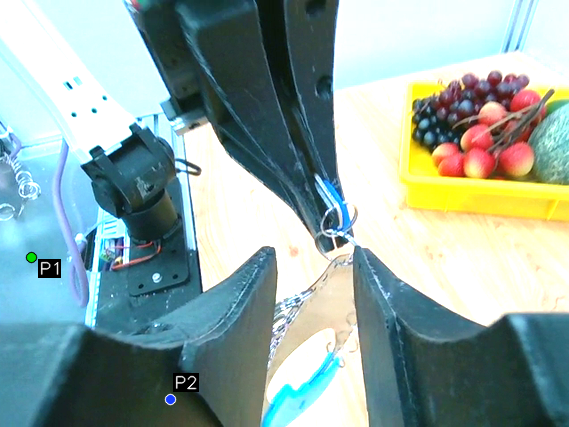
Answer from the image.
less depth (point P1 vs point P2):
point P2
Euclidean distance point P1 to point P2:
22 inches
